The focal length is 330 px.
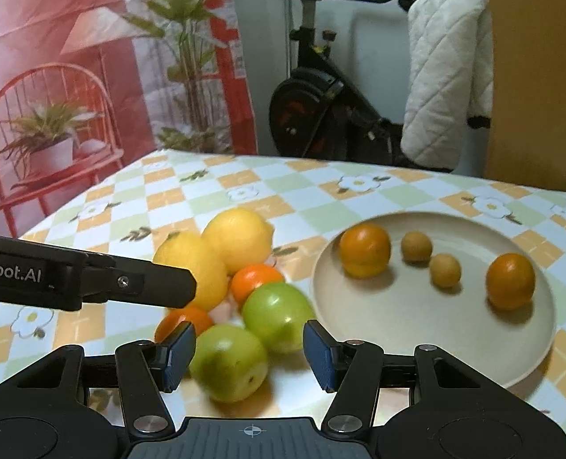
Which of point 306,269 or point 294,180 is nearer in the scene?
point 306,269

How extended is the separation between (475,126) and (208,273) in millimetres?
793

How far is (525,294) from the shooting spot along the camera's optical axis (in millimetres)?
189

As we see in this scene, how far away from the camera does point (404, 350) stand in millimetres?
201

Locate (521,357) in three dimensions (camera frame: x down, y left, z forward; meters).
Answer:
(0.082, -0.165, 0.169)

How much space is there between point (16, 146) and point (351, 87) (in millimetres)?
1140

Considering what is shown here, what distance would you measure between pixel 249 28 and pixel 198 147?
0.769 meters

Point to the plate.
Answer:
[432, 339]

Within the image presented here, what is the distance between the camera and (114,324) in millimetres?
249

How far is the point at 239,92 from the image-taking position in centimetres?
113.6

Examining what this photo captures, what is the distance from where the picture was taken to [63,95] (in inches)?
29.81

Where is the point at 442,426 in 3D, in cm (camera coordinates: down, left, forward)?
(3.6, -3.1, 4.9)

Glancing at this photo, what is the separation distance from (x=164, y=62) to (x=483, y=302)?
1065mm

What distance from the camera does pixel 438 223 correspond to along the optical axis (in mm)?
297

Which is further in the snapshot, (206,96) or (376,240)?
(206,96)

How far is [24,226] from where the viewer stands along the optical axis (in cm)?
80.3

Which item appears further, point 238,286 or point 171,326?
point 238,286

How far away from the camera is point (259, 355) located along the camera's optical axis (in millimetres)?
179
